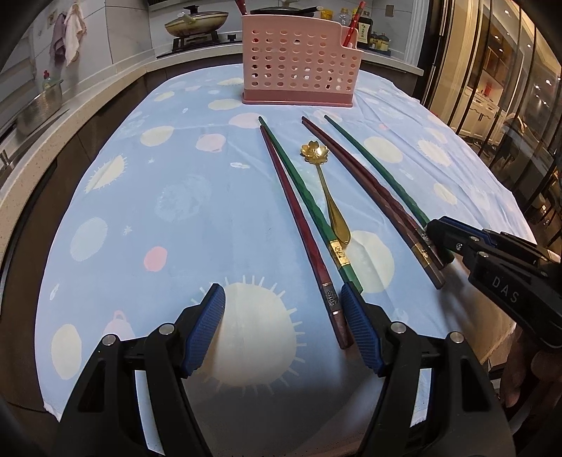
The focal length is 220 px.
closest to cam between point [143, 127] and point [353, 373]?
Point [353, 373].
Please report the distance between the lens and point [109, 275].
About 12.0 cm.
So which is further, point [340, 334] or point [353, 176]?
Point [353, 176].
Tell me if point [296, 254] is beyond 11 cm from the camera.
Yes.
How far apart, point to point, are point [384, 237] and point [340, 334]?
About 8.2 cm.
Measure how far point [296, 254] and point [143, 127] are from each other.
About 29.5 cm.
